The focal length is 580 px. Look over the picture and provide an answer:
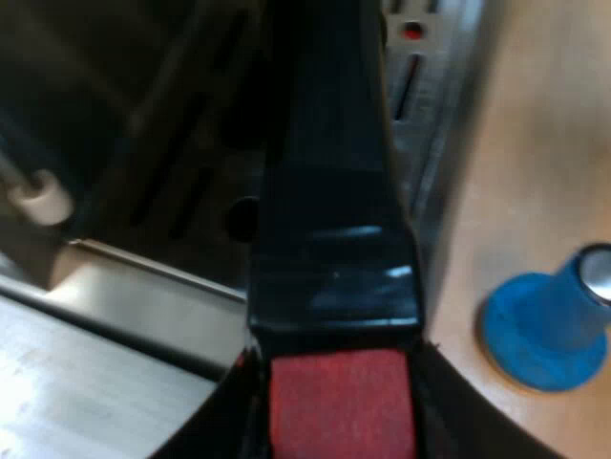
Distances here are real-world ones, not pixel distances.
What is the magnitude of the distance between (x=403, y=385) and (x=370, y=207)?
0.027 metres

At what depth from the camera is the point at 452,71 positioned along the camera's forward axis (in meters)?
0.245

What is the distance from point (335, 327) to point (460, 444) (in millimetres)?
22

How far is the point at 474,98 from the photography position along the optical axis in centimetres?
24.3

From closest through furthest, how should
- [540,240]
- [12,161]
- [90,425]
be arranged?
[12,161] < [90,425] < [540,240]

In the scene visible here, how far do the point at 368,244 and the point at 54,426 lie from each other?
0.144m

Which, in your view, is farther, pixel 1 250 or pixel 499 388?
pixel 499 388

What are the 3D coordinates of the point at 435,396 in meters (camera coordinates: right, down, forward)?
(0.018, 0.023, 0.088)

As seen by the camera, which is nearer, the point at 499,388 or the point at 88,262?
the point at 88,262

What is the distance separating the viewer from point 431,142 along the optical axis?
0.755ft

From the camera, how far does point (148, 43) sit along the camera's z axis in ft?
0.738

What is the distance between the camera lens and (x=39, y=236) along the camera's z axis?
196mm

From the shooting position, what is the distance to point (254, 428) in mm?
87

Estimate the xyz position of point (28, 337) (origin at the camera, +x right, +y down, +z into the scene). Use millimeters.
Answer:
(-97, 31, 198)

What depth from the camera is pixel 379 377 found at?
8.4cm

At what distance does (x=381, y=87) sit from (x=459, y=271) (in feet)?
0.571

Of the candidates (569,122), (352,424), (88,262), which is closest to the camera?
(352,424)

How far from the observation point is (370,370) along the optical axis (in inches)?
3.31

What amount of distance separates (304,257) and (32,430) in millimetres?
142

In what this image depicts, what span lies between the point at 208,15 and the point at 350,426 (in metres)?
0.223

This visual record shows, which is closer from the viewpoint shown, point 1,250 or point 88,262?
point 1,250

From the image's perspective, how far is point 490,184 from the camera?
0.285 metres

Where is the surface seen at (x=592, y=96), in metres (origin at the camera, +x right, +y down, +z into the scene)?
(0.147, -0.078, 0.308)
